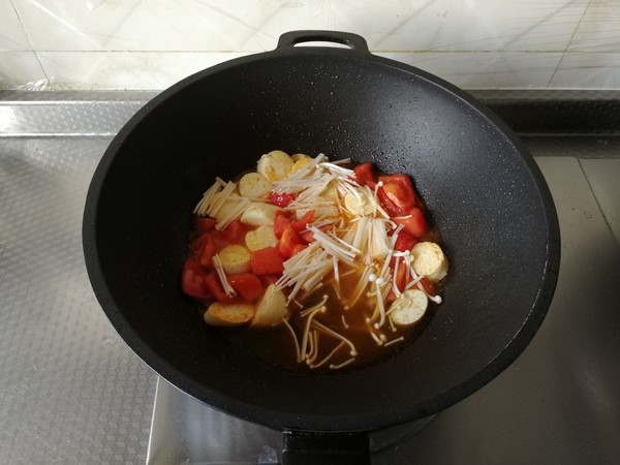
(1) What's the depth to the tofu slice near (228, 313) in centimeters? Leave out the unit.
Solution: 58.0
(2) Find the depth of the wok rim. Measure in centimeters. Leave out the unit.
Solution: 45.7
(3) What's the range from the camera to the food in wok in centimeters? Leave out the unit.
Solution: 60.6
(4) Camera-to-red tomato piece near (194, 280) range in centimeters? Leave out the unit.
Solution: 58.9
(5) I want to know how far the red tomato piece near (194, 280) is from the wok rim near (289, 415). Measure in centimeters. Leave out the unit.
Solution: 16.5
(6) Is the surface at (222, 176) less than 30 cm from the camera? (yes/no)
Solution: no
